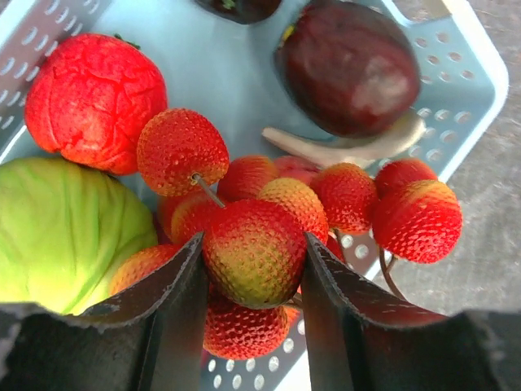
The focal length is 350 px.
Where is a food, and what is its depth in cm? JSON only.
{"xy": [98, 91], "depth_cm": 15.4}
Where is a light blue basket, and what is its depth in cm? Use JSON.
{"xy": [210, 53], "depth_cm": 22.1}
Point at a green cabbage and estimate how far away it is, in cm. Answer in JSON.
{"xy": [47, 226], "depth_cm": 14.7}
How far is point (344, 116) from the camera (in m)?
0.198
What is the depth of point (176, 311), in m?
0.075
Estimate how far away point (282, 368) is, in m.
0.211
